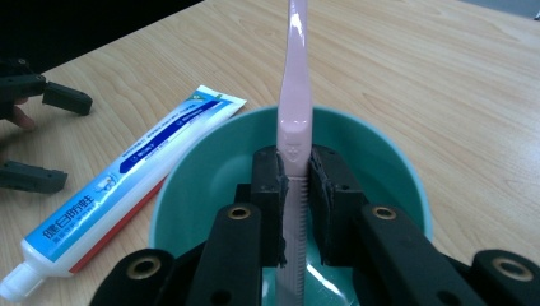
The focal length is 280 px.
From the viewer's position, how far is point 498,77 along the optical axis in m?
0.249

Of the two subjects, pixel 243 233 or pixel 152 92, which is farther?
pixel 152 92

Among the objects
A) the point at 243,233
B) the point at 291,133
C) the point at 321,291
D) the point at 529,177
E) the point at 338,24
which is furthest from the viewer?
the point at 338,24

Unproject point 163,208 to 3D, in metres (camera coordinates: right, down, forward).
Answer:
(-0.036, 0.019, 0.093)

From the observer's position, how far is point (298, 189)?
9.8cm

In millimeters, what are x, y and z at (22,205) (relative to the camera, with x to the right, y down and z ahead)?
(-208, 45, 231)

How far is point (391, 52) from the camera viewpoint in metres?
0.290

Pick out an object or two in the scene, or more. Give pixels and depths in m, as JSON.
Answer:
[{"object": "pink toothbrush", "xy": [296, 96], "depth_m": 0.097}, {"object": "teal cup", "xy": [394, 166], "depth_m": 0.099}]

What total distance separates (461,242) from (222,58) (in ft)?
0.943

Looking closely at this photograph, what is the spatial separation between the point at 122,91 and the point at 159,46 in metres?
0.089

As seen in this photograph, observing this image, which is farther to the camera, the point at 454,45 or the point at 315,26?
the point at 315,26

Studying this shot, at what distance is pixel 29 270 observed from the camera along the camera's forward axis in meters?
0.166

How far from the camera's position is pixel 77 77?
34.7cm

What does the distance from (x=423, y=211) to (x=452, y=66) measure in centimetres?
25.7

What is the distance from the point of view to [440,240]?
0.170m

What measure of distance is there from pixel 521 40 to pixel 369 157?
0.292 meters

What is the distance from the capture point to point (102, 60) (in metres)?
0.362

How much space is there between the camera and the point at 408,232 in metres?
0.063
